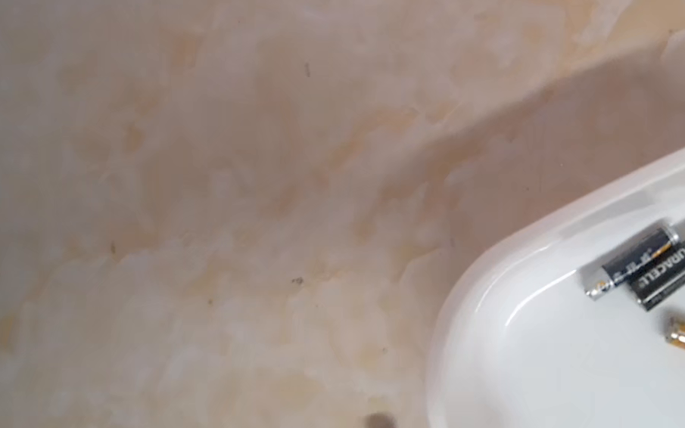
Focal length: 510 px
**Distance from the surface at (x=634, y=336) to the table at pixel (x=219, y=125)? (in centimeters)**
I get 21.7 cm.

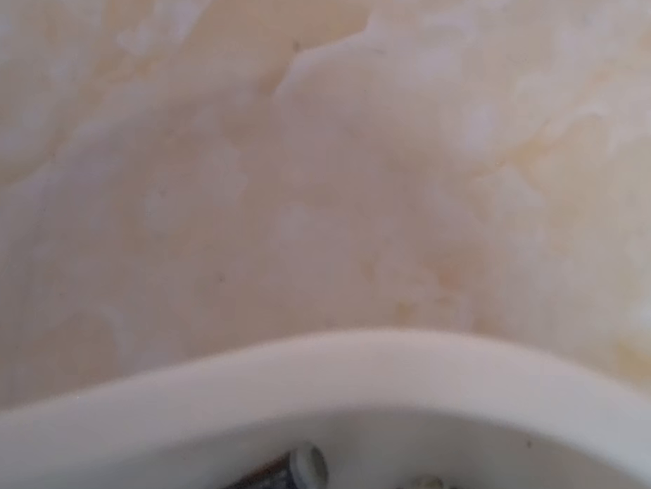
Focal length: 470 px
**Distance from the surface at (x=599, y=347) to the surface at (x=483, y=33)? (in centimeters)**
I get 6.7 cm.

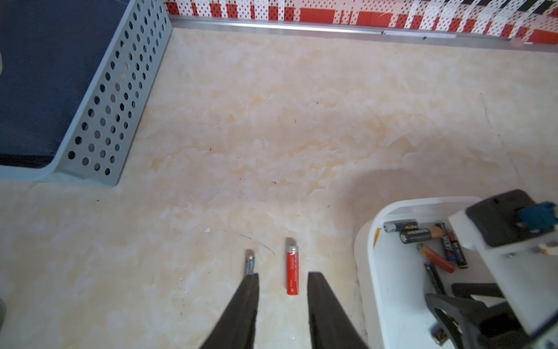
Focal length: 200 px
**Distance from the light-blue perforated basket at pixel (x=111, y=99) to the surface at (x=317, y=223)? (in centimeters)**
I get 27.9 cm.

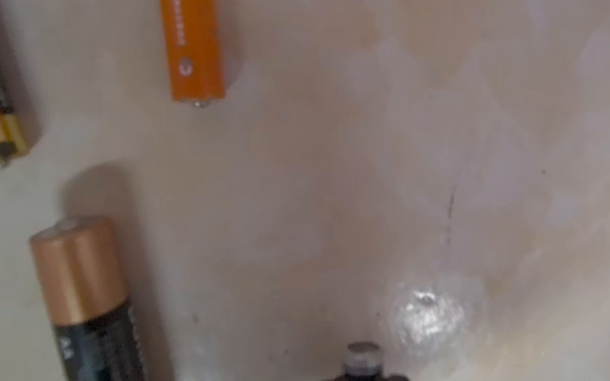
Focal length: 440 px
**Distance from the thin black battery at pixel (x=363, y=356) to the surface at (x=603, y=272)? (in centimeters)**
I get 6.6 cm.

